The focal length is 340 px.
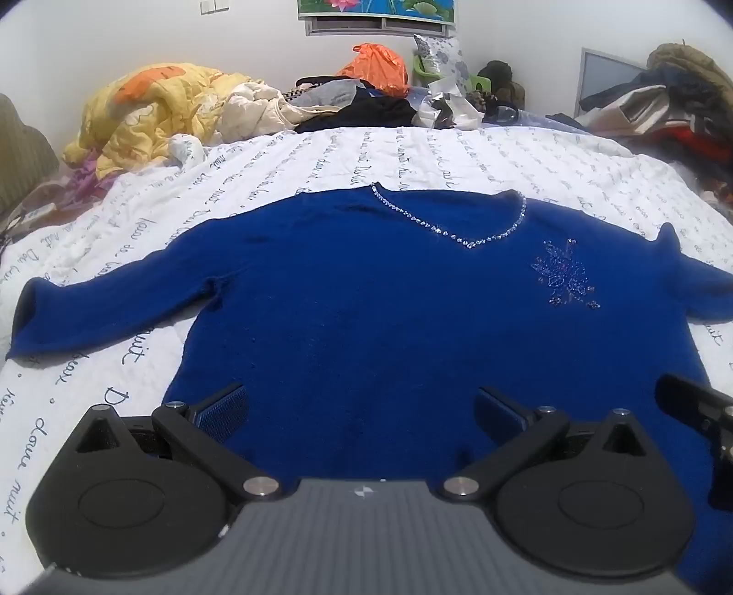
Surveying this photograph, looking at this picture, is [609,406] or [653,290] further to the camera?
[653,290]

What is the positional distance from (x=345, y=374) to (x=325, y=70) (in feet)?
7.638

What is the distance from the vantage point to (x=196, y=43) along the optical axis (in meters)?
1.393

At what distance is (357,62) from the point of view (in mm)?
1273

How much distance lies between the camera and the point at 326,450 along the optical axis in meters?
0.160

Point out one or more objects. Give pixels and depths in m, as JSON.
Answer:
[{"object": "bed", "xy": [504, 151], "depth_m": 0.556}, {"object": "yellow quilt", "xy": [151, 110], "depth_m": 0.627}, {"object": "sweater", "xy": [367, 293], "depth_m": 0.250}, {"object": "orange bag", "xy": [378, 64], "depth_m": 1.276}]

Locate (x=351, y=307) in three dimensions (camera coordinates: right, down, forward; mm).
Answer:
(-8, 0, 239)

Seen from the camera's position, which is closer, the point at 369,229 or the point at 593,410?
the point at 593,410

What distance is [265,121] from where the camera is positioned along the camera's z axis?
0.693 meters

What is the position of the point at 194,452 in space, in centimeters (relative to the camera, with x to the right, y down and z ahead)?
(-3.9, 3.4, 6.8)

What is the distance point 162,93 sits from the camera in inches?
24.60

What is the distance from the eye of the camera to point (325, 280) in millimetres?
264

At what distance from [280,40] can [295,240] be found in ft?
6.961

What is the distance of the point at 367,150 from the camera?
550 mm

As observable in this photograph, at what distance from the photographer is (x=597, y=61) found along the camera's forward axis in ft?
4.655

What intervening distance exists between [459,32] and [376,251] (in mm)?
2801

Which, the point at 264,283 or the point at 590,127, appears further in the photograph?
the point at 590,127

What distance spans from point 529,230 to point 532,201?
0.079 meters
